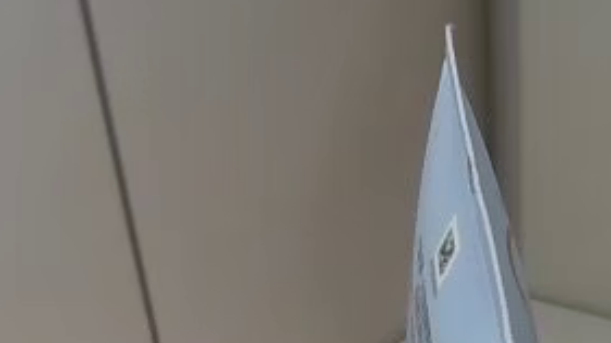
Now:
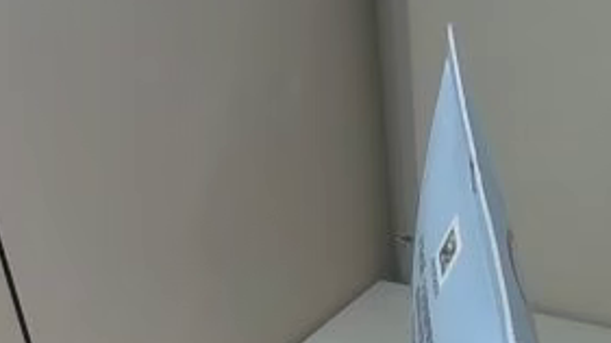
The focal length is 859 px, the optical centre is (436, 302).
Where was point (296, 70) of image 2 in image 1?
[410, 79]
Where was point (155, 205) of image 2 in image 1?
[272, 202]
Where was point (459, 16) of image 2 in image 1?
[570, 30]
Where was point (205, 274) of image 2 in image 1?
[314, 270]
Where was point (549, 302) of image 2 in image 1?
out of view
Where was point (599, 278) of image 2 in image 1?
out of view
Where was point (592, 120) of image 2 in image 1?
out of view
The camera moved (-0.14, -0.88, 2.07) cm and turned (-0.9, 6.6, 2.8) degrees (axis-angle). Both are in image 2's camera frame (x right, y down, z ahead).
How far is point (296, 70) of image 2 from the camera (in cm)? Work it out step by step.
In image 1: (410, 79)
Lens distortion: small
With the camera's turn undone = (410, 79) rotated by (0.9, -6.6, -2.8) degrees = (298, 66)
Parallax in y = 66 - 70 = -4 px, too small to triangulate
Estimated depth ≈ 74.8 cm
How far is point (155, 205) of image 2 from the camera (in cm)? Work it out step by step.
In image 1: (272, 202)
Lens distortion: small
With the camera's turn undone = (272, 202) rotated by (0.9, -6.6, -2.8) degrees = (161, 196)
Parallax in y = 196 - 205 = -9 px, too small to triangulate
Estimated depth ≈ 64.1 cm
